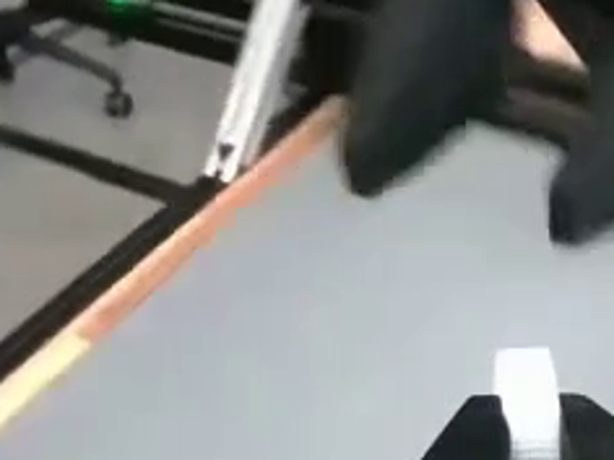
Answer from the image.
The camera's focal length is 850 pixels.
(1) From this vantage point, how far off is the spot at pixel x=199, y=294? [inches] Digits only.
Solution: 17.2
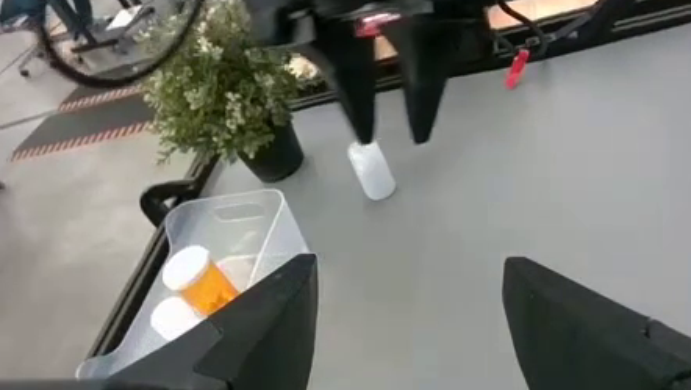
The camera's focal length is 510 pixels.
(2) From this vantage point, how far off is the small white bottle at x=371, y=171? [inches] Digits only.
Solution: 19.9
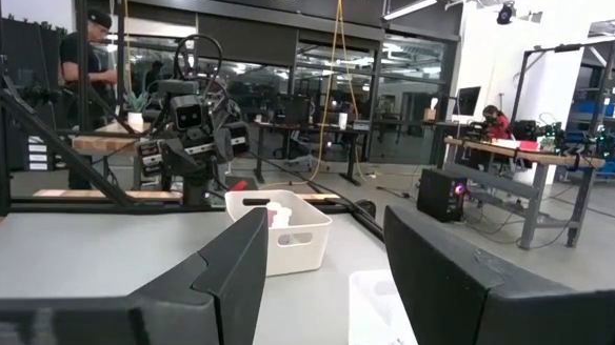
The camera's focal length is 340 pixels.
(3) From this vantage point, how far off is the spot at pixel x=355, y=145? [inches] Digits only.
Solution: 169.9
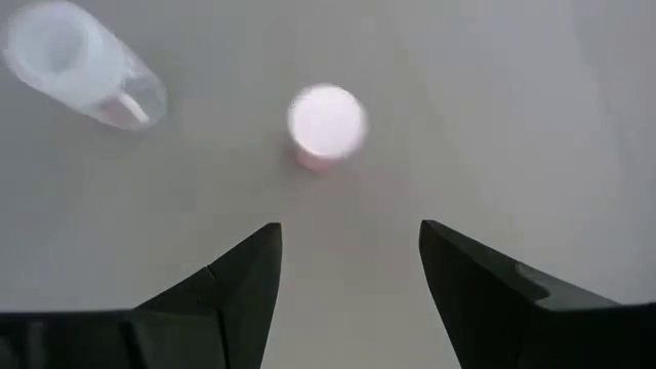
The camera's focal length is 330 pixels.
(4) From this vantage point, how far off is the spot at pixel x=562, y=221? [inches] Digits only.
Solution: 7.4
